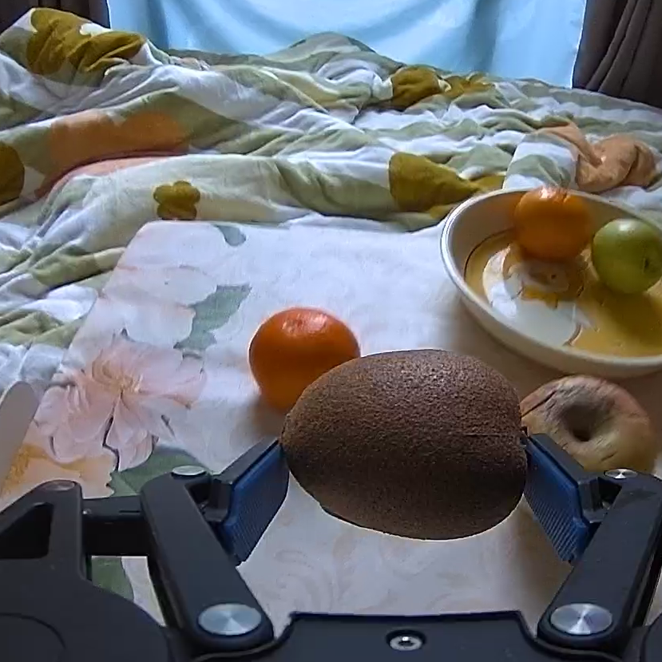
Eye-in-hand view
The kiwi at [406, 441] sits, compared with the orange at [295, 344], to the right in the photo.
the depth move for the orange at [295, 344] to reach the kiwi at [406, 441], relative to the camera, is closer
